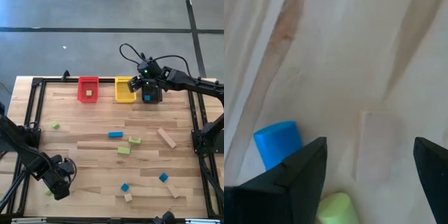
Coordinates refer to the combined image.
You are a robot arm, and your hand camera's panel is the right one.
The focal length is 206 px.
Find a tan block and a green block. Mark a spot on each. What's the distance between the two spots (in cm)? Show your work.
Tan block: pixel (372, 148), depth ~ 19.4 cm
Green block: pixel (336, 208), depth ~ 17.3 cm
Difference in the image plane ~ 5.8 cm
Depth difference = 19.4 - 17.3 = 2.1 cm
Straight-line distance = sqrt(difference in the image plane**2 + depth difference**2) = sqrt(5.8**2 + 2.1**2) = 6.2 cm
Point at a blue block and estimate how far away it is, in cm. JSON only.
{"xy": [277, 143], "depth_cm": 14.7}
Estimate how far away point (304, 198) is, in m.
0.07
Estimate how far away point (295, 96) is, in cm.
17.0
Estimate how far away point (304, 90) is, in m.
0.17
